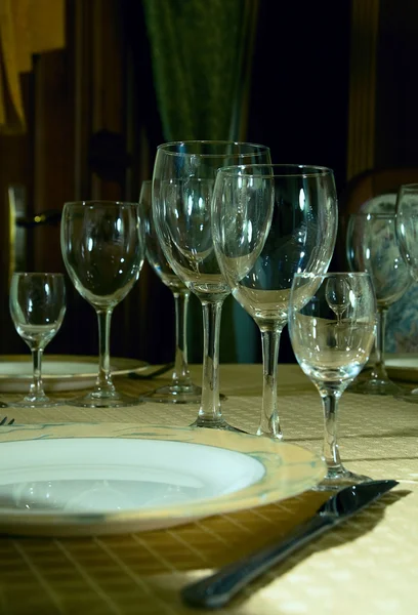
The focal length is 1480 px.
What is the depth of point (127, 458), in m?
0.893
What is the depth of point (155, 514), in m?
0.740
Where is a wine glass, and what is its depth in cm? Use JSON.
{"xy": [196, 241], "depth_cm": 103.9}
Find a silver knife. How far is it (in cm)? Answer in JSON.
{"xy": [280, 550], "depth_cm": 73.6}
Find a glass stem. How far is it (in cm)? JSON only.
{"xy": [211, 366], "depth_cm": 104.7}
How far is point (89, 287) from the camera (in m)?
1.231
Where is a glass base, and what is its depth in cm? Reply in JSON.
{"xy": [105, 400], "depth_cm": 122.7}
